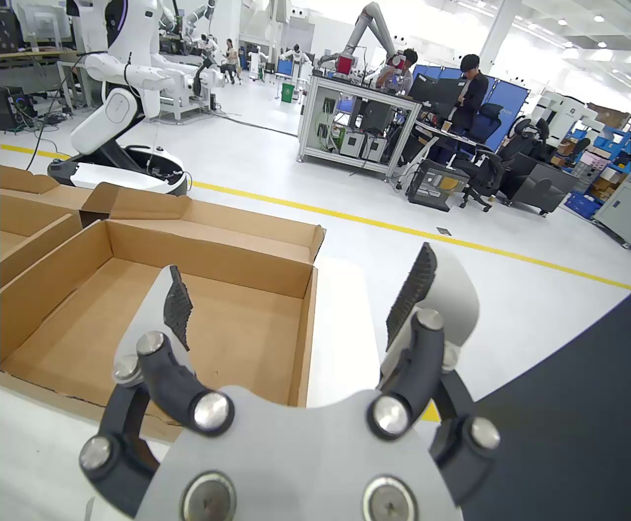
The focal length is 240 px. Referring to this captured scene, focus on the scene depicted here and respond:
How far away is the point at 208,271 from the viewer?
35.9cm

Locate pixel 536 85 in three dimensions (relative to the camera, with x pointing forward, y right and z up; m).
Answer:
(4.116, 4.665, 3.359)

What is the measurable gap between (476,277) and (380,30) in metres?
2.70

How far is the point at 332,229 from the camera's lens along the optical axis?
73.90 inches

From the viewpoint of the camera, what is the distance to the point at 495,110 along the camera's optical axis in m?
2.42

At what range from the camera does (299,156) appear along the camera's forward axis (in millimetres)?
2930

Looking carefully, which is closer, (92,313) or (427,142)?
(92,313)

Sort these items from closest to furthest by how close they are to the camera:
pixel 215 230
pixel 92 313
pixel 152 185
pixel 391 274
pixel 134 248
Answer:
pixel 92 313 → pixel 134 248 → pixel 215 230 → pixel 152 185 → pixel 391 274

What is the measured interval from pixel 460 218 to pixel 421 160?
2.569 ft

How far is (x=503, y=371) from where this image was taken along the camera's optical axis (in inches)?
45.99

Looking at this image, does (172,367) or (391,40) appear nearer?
(172,367)

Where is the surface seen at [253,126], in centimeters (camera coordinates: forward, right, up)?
(358.7, -75.3, 195.2)

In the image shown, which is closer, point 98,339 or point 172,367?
point 172,367

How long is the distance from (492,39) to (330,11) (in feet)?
10.29

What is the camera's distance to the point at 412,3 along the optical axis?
4.35m

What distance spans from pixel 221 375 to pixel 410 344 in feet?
0.81

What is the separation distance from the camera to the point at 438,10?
14.104ft

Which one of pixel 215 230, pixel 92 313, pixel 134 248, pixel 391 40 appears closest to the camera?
pixel 92 313

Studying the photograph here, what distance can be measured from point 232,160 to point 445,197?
243.0 cm

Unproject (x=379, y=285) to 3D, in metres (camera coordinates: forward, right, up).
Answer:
(1.499, 0.490, -0.203)

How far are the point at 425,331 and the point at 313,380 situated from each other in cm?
23.5

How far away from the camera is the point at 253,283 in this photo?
0.36 metres

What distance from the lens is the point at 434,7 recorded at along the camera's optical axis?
429.0cm
